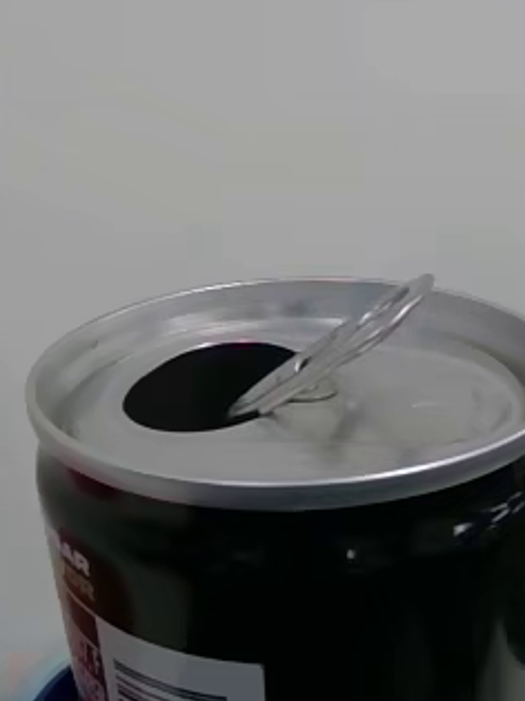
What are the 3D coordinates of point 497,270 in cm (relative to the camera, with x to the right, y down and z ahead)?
(9.7, -3.3, 35.5)

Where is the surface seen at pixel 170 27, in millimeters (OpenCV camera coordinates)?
(-28, -97, 268)

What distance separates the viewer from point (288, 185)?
30.2 centimetres

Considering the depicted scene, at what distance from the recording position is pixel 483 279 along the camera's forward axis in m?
0.35

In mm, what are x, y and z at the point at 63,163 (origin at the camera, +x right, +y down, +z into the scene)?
(-59, -56, 268)

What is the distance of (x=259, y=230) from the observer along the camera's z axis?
0.992ft

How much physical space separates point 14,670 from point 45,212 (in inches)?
6.48

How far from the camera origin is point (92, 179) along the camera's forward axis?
0.27 metres

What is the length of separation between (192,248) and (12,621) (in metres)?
0.14

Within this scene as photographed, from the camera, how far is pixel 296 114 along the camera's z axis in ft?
0.97

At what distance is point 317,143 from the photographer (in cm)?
30.1

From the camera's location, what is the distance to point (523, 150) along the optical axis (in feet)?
1.12

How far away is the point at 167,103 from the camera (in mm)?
275

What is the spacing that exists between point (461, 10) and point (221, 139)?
102 millimetres

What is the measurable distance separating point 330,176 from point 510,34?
0.09 m

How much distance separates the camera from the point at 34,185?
0.27m

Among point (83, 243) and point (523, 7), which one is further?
point (523, 7)

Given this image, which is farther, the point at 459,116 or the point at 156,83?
the point at 459,116

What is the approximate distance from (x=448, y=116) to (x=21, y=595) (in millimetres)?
230

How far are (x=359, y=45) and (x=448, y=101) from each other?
0.04 meters

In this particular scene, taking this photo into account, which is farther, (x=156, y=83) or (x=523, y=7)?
(x=523, y=7)
